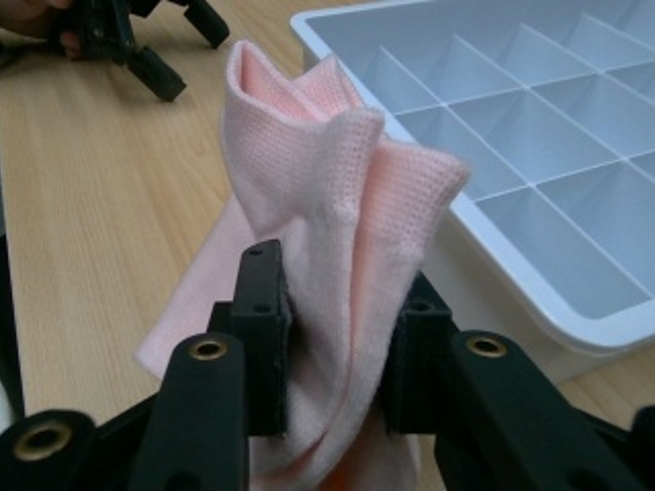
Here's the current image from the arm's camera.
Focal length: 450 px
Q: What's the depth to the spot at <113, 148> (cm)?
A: About 29.5 centimetres from the camera.
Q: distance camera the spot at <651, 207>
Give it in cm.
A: I'd estimate 23.0 centimetres.
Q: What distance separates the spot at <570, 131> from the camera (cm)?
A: About 26.0 centimetres from the camera.
